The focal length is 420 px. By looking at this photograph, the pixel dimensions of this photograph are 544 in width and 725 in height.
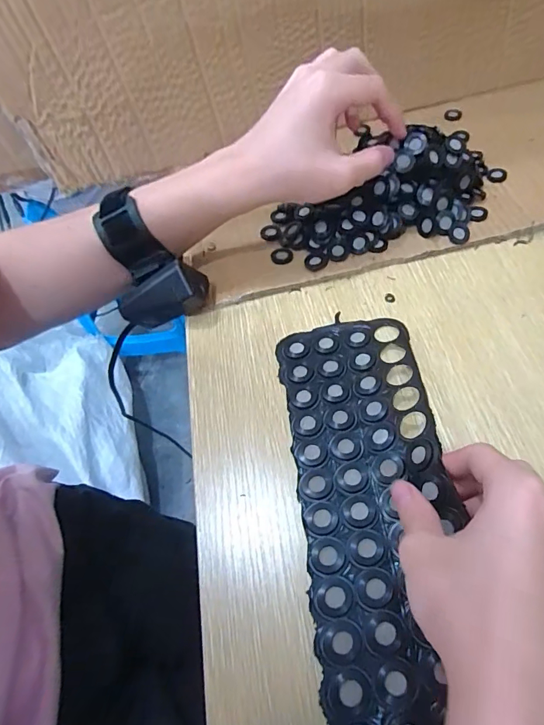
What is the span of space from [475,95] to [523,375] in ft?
1.237

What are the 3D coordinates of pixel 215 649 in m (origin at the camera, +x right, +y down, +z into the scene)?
(-0.029, 0.156, 0.211)

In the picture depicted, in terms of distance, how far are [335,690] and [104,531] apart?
0.314m

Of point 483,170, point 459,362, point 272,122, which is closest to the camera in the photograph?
point 459,362

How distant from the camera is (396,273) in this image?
359 millimetres

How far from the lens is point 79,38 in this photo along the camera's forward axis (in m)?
0.453

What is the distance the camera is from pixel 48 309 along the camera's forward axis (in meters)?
0.381

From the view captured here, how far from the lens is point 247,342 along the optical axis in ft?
1.131

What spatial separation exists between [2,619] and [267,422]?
0.252 m

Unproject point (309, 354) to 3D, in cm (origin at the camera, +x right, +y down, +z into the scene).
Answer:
(3.2, -0.1, 32.0)

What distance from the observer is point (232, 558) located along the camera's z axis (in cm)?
23.9

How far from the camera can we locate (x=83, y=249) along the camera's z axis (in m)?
0.368

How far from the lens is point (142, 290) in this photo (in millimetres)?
360

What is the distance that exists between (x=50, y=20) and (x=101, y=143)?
90 mm

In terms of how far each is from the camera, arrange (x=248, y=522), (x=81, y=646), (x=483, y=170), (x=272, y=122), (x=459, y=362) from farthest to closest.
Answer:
(x=483, y=170)
(x=81, y=646)
(x=272, y=122)
(x=459, y=362)
(x=248, y=522)

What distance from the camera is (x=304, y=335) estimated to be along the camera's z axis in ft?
1.092

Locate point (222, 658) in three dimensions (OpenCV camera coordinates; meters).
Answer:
(-0.025, 0.159, 0.206)

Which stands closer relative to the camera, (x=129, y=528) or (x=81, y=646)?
(x=81, y=646)

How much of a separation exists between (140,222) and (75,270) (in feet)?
0.212

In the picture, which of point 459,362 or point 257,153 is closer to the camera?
point 459,362

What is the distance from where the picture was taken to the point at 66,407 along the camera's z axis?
41.54 inches

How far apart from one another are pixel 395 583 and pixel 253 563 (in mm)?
83

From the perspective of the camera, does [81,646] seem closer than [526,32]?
Yes
